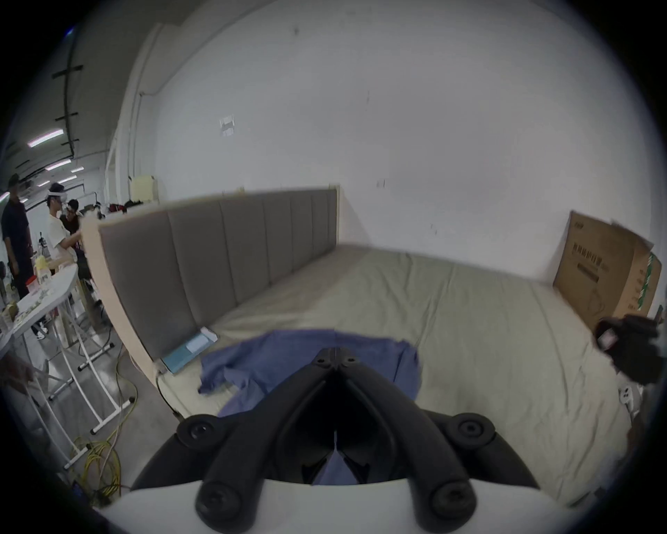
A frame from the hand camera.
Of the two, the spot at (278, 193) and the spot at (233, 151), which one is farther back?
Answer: spot at (233, 151)
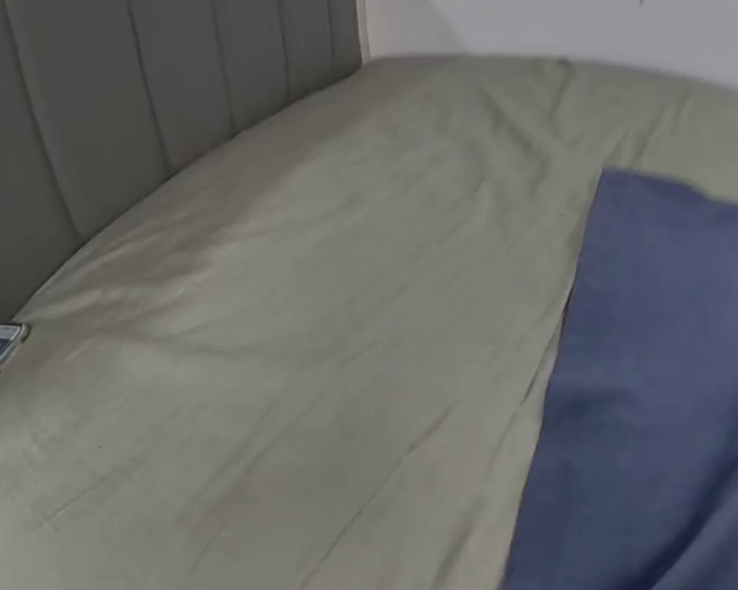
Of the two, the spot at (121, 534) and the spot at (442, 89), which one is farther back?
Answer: spot at (442, 89)
